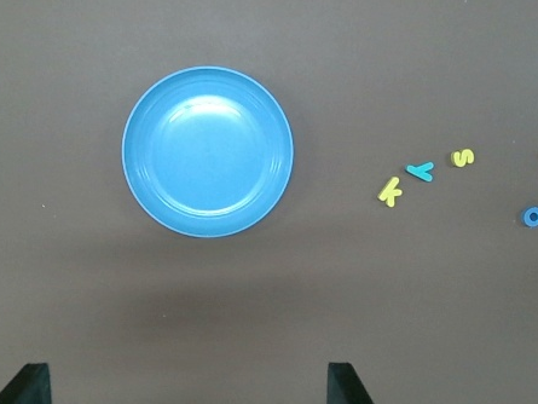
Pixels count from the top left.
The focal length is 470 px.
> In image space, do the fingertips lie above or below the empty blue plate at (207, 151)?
below
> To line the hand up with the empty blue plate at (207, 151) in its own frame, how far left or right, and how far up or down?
0.6 centimetres to the left and 8.0 centimetres up
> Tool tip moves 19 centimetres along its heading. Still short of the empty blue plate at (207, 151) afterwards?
yes
